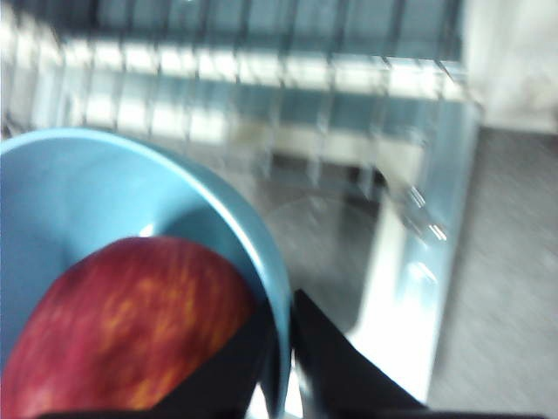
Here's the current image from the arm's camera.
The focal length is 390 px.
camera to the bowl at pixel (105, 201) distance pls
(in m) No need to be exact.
Close to 0.14 m.
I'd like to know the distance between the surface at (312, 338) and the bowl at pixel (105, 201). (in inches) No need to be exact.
That's roughly 4 in.
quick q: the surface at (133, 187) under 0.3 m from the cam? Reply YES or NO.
YES
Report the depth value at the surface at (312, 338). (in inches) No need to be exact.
Close to 4 in.
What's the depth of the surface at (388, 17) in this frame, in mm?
It's roughly 211 mm from the lens.
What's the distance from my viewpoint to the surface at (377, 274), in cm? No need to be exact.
23 cm or so.
